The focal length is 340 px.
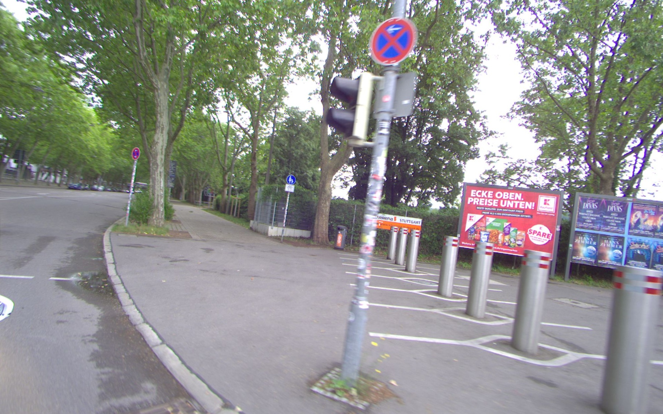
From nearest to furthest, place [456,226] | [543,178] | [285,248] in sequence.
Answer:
[285,248] < [456,226] < [543,178]

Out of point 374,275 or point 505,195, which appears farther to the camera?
point 505,195

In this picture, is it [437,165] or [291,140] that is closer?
[437,165]

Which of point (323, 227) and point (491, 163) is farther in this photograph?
point (491, 163)

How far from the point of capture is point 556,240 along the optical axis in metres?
13.7

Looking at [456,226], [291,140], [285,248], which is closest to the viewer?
[285,248]

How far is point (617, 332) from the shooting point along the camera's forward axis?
6046 mm

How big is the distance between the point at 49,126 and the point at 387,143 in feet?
200

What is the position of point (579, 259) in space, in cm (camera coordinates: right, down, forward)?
(977, 165, 1351)

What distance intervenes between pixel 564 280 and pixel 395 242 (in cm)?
685

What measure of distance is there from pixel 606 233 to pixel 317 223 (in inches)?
467

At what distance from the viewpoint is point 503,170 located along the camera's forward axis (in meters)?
36.7

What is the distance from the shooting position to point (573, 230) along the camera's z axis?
1360 centimetres

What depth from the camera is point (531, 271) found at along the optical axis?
1462 centimetres

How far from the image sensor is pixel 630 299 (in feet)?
33.5

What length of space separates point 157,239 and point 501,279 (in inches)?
444

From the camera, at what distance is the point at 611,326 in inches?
255

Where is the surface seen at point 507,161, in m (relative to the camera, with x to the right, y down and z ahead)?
(17.22, -5.17, 33.73)

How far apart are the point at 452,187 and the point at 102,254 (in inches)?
994

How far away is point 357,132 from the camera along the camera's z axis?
2968mm

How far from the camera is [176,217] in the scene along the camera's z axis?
79.6 feet

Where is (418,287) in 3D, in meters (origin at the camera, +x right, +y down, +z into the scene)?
(2.01, 1.61, 7.99)

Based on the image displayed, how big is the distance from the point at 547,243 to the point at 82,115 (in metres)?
62.6
